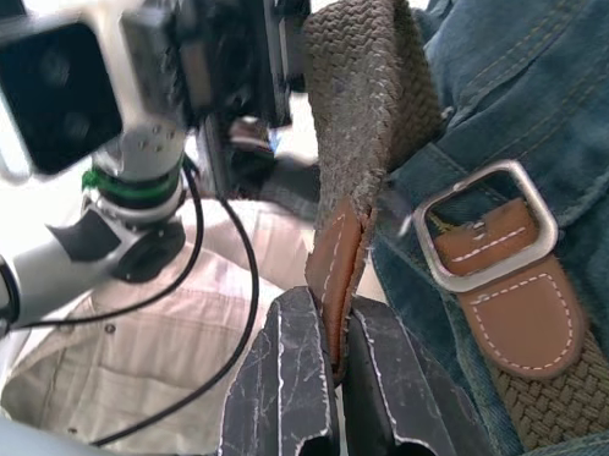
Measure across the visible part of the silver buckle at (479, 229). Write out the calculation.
Physical size ≈ 4.4 cm
Edges: (424, 257), (542, 198)
Apparent size = √((542 − 424)² + (257 − 198)²) = 132 px
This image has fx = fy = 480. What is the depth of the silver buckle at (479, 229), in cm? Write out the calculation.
Distance from the camera = focal length × physical size ÷ apparent size = 480 × 4.4 ÷ 132 = 16.0 cm
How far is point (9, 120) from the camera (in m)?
0.130
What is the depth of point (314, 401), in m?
0.064
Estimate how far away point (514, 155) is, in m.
0.188
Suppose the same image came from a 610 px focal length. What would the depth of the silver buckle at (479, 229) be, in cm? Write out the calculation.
Distance from the camera = focal length × physical size ÷ apparent size = 610 × 4.4 ÷ 132 = 20.3 cm
